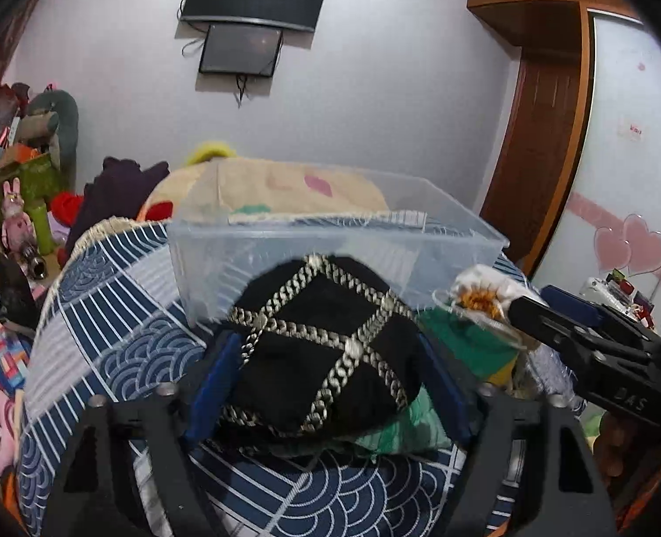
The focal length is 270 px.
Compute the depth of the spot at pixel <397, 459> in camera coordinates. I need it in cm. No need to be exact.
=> It's 12 centimeters away.
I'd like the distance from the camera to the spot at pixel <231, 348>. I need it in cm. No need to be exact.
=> The spot at pixel <231, 348> sits about 9 centimeters away.
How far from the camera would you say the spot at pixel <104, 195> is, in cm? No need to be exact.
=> 47 centimeters from the camera.
